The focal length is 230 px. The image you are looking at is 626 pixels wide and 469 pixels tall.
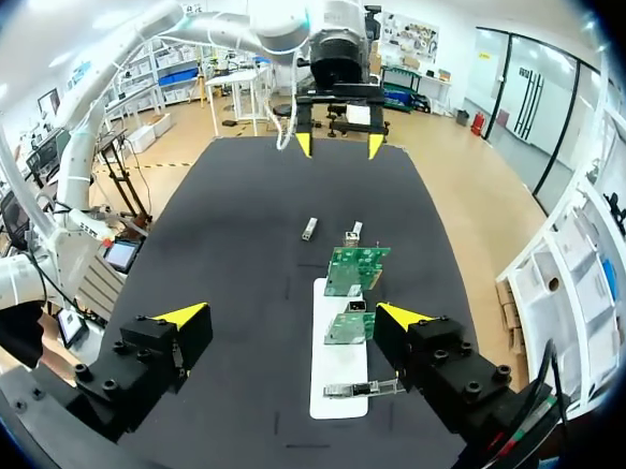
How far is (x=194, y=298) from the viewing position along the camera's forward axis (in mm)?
339

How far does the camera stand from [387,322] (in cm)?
9.6

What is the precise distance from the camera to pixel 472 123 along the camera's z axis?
3.117 meters

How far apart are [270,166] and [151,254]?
37.8 cm

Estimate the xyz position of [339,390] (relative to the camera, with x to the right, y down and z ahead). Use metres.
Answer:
(0.026, 0.142, 0.171)

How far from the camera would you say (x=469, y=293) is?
1164mm

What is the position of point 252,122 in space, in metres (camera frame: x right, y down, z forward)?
(-0.730, -1.378, 2.487)

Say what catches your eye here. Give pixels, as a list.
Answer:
- white stand (326, 401)

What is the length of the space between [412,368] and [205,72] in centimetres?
376.7

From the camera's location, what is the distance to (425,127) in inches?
110.78

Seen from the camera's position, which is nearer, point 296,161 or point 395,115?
point 296,161

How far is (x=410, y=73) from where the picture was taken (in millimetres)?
2886

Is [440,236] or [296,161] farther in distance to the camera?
[296,161]

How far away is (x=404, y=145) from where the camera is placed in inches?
91.22

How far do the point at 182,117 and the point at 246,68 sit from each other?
170.1 centimetres

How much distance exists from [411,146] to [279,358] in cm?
264.8

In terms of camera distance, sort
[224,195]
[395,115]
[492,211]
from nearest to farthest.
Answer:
1. [224,195]
2. [492,211]
3. [395,115]

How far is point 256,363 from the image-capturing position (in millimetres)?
283
